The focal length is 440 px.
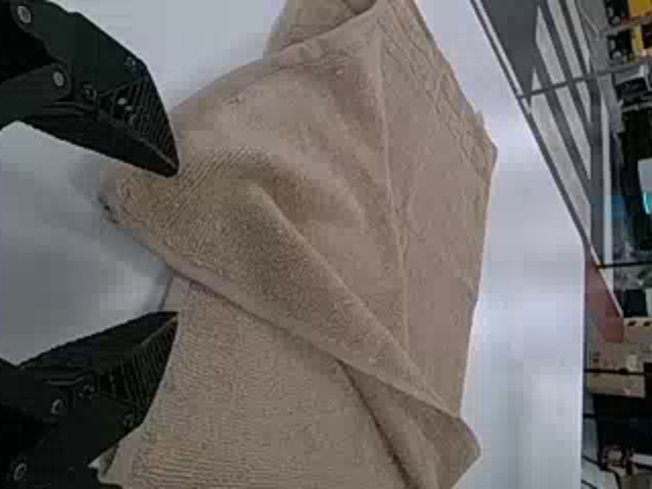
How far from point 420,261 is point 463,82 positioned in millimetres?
256

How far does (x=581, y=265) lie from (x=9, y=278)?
98.8 centimetres

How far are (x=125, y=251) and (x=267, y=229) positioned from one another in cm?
7.5

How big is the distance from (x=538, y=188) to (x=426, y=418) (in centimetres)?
52.3

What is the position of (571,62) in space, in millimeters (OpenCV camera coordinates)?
(2978, -2212, 5226)

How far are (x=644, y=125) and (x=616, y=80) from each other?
2.789 ft

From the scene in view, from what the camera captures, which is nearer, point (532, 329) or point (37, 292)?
point (37, 292)

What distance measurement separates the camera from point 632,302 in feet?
18.830

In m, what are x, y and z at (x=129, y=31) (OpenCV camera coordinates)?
(-0.096, -0.104, 0.215)

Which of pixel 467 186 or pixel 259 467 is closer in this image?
pixel 259 467

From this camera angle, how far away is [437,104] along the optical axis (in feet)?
1.496

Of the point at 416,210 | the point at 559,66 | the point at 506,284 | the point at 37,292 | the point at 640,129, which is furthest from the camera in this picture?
the point at 640,129

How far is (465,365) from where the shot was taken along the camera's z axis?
1.509 ft

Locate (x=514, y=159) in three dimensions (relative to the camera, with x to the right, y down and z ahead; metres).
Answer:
(0.278, -0.125, 0.642)

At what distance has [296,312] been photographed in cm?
26.6

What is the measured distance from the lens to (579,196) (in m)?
4.904

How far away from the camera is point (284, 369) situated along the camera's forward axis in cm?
26.5

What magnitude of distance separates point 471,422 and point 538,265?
33.2cm

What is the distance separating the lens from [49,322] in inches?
7.18

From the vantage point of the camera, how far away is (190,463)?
21.5cm

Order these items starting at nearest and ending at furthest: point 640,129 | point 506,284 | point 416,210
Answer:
point 416,210, point 506,284, point 640,129

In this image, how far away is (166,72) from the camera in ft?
0.747

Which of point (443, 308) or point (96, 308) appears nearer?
point (96, 308)
